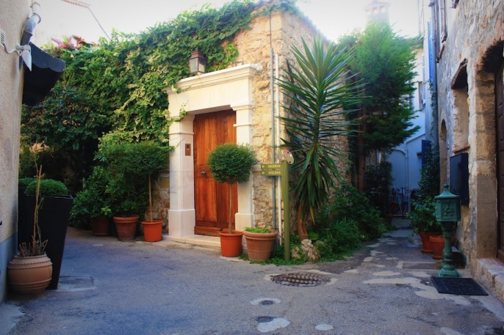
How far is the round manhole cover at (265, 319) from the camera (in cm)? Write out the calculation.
Edge pixels: (255, 319), (273, 318)
Actual size ~ 15.7 cm
Apparent size = sqrt((273 - 255)**2 + (319 - 318)**2) = 18 px
Focal length ~ 400 px
Depth = focal length * actual size / apparent size = 400 * 15.7 / 18 = 348.9 cm
